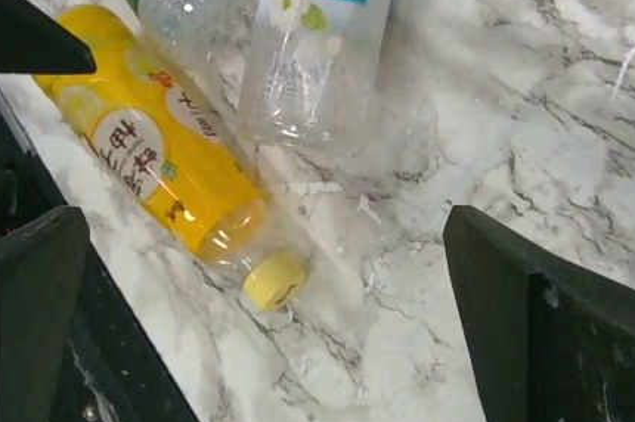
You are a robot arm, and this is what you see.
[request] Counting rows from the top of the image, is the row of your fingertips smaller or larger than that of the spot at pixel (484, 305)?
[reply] Smaller.
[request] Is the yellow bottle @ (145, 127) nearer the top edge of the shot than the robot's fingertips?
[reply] Yes.
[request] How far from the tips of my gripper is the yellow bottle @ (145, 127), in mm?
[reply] 211mm.
